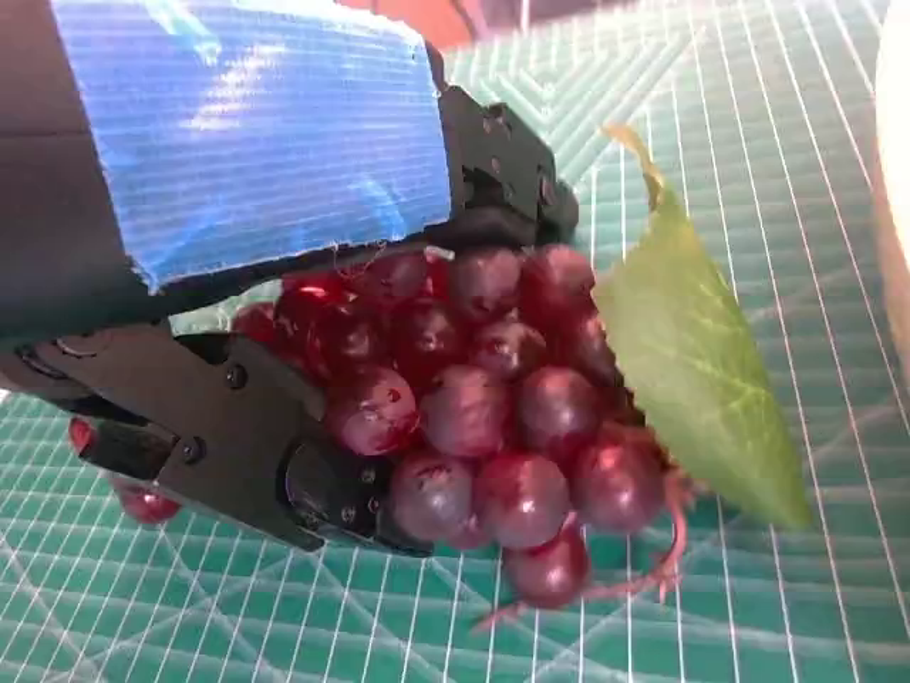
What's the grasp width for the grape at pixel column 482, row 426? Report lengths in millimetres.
Close to 16 millimetres.
